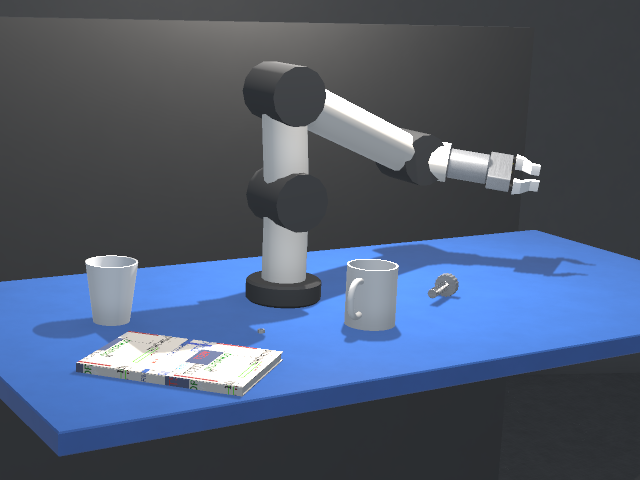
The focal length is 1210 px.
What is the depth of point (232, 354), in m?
1.63
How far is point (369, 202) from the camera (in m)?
2.44
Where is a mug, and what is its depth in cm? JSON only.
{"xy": [371, 294], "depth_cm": 180.0}
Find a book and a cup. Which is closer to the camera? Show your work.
Book: at (181, 363), depth ≈ 158.4 cm
Cup: at (111, 288), depth ≈ 175.9 cm
Comparison: 158.4 < 175.9
Answer: book
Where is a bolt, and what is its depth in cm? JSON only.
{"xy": [444, 286], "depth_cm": 199.9}
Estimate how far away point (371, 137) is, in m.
2.05
